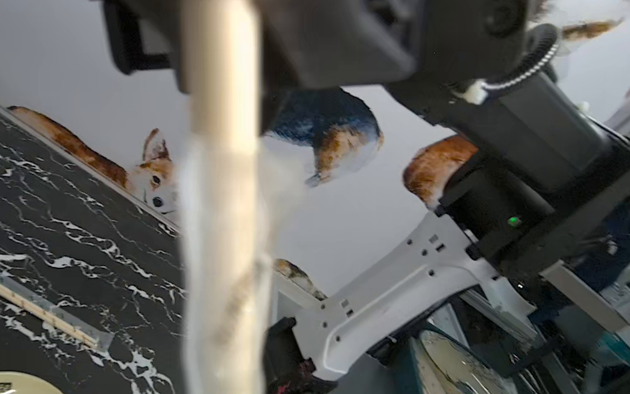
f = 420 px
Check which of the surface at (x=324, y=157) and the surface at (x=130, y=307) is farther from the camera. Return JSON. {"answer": "surface at (x=324, y=157)"}
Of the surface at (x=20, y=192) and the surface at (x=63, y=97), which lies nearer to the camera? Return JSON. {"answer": "surface at (x=20, y=192)"}
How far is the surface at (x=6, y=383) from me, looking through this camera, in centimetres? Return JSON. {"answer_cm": 33.8}
